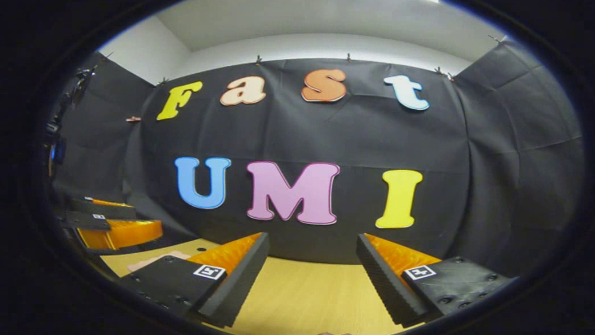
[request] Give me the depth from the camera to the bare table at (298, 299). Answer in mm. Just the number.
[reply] 427
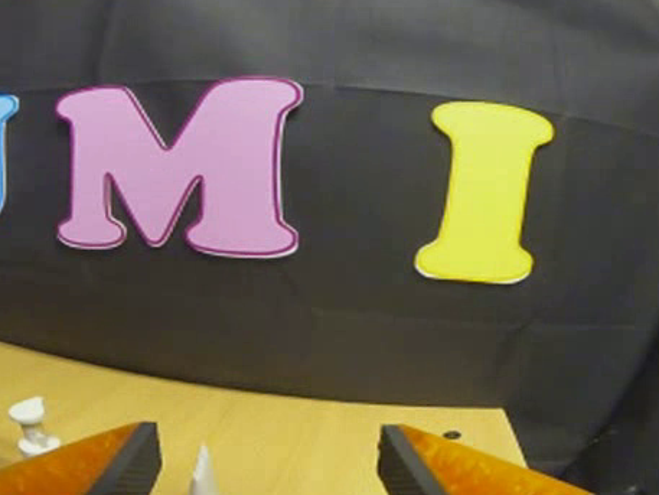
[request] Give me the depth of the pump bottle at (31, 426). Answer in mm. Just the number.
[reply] 300
